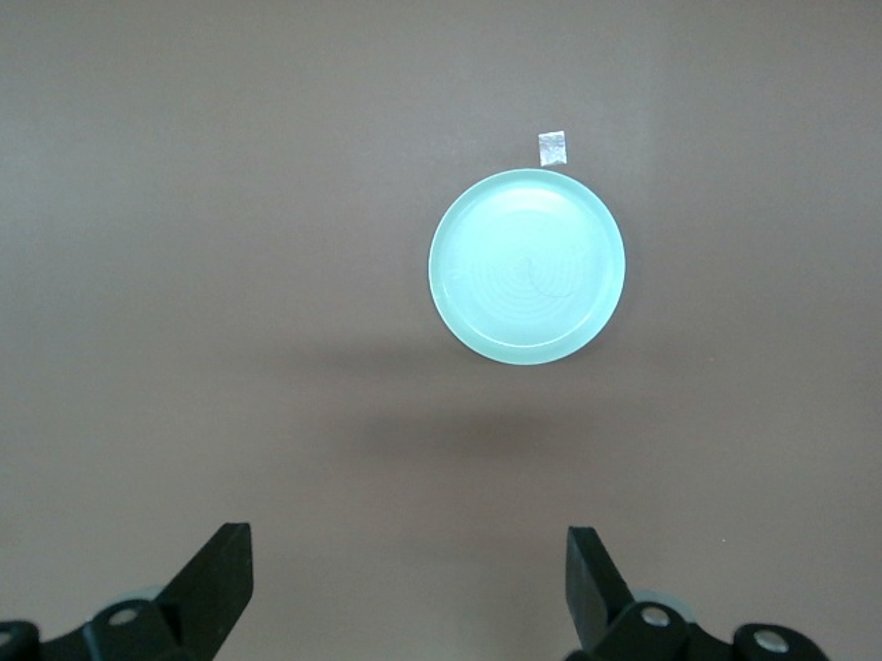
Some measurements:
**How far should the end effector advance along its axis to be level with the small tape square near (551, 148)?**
35.0cm

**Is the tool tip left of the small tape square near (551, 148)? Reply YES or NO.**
YES

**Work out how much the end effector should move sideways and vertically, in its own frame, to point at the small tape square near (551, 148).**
right 10.9cm, up 20.7cm

